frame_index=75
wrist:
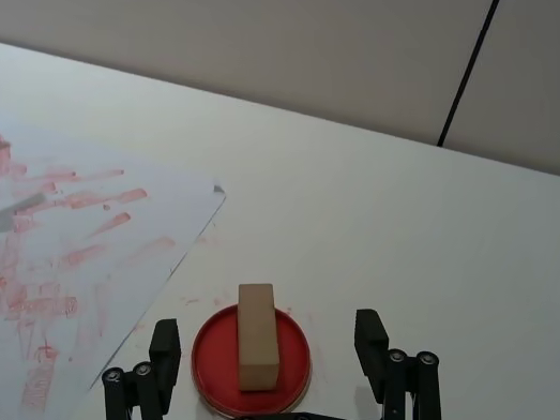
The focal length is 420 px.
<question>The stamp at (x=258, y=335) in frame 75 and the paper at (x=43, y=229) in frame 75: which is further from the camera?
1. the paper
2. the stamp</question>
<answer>1</answer>
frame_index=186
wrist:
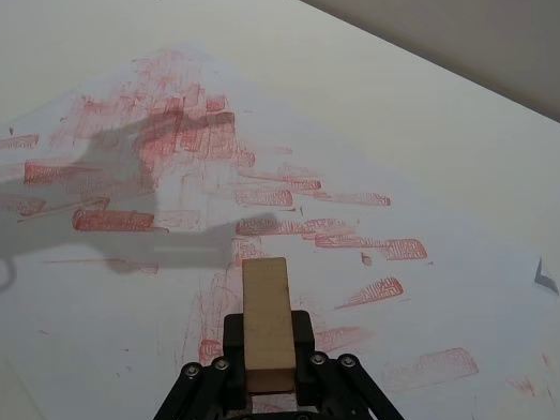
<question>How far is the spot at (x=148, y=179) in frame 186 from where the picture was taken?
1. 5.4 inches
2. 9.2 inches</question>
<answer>2</answer>
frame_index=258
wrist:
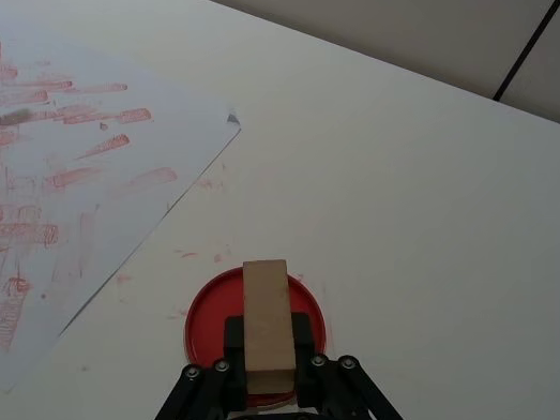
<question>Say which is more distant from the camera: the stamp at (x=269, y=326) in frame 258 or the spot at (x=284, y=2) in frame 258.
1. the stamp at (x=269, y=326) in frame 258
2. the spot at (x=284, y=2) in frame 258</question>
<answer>2</answer>
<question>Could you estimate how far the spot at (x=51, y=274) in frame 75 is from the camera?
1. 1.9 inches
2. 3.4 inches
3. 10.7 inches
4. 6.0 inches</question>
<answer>3</answer>
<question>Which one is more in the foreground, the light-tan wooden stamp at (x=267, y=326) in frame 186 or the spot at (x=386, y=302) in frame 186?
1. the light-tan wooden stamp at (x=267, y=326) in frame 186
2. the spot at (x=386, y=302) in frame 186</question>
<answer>1</answer>
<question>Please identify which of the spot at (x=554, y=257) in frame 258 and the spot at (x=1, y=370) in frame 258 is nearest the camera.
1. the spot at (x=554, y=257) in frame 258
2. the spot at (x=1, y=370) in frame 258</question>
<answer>2</answer>
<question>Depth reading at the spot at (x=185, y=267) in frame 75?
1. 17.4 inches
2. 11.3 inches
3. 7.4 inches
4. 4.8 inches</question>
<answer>2</answer>
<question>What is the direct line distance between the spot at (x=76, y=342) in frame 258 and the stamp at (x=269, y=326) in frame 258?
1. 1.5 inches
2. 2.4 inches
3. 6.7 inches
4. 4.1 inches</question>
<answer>4</answer>
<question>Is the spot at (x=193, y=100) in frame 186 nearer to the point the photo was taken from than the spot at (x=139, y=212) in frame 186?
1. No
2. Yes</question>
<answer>1</answer>
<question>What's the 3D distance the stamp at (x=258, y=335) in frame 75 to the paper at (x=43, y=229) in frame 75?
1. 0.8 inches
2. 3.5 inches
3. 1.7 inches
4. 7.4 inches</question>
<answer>4</answer>
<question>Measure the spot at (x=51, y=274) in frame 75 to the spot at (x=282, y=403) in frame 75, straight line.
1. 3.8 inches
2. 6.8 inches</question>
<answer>2</answer>
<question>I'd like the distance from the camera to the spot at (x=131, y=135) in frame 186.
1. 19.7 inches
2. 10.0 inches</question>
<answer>2</answer>
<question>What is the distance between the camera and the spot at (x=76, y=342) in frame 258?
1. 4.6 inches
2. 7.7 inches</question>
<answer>2</answer>
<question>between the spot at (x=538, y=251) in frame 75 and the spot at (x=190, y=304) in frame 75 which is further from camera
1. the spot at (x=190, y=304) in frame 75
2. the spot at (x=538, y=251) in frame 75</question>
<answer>2</answer>
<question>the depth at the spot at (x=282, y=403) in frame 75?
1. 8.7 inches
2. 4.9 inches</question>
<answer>1</answer>
